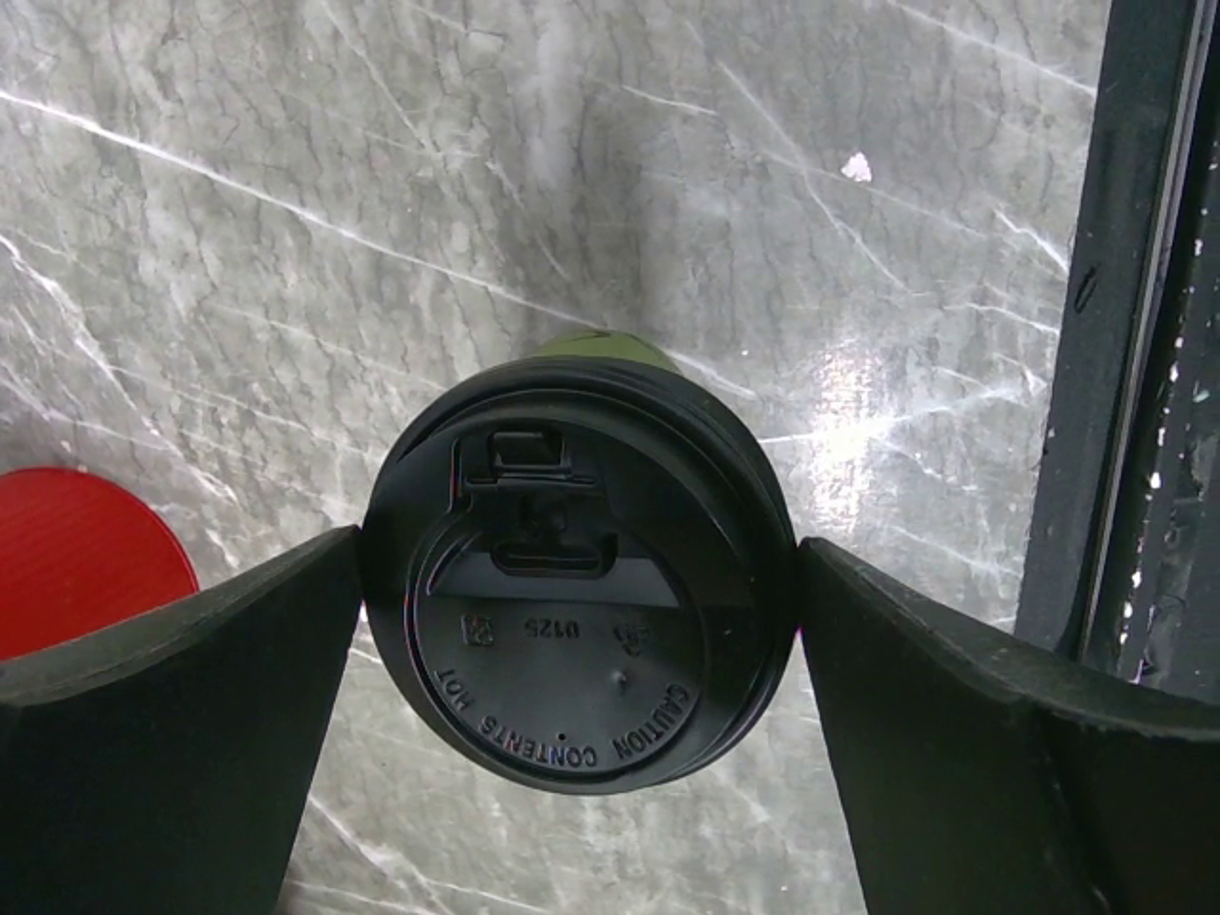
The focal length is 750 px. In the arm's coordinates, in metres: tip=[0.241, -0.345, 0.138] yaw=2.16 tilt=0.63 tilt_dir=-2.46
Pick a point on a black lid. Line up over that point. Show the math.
Black lid: pixel (578, 553)
Where the gripper would land: (577, 551)
Offset right in the picture ≈ 0.002 m
Offset up in the picture ≈ 0.005 m
Picture right, in the arm's axes = (cos(yaw), sin(yaw)) = (cos(2.16), sin(2.16)) = (-0.556, 0.831)
Picture up, in the arm's axes = (-sin(yaw), cos(yaw)) = (-0.831, -0.556)
Move = offset right × picture right + offset up × picture up = 0.002 × (-0.556, 0.831) + 0.005 × (-0.831, -0.556) = (-0.005, -0.001) m
New position = tip + move = (0.241, -0.345) + (-0.005, -0.001) = (0.236, -0.346) m
Distance to move = √((-0.005)² + (-0.001)²) = 0.005 m
Lined up already (within 0.02 m)? 0.005 < 0.02, so yes
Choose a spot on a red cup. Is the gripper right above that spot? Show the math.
Red cup: pixel (90, 561)
Where the gripper would land: (577, 551)
Offset right in the picture ≈ -0.184 m
Offset up in the picture ≈ -0.047 m
Picture right, in the arm's axes = (cos(yaw), sin(yaw)) = (cos(2.16), sin(2.16)) = (-0.556, 0.831)
Picture up, in the arm's axes = (-sin(yaw), cos(yaw)) = (-0.831, -0.556)
Move = offset right × picture right + offset up × picture up = -0.184 × (-0.556, 0.831) + (-0.047) × (-0.831, -0.556) = (0.141, -0.127) m
New position = tip + move = (0.241, -0.345) + (0.141, -0.127) = (0.382, -0.472) m
Distance to move = √(0.141² + (-0.127)²) = 0.190 m
Lined up (within 0.02 m)? 0.190 ≥ 0.02, so no
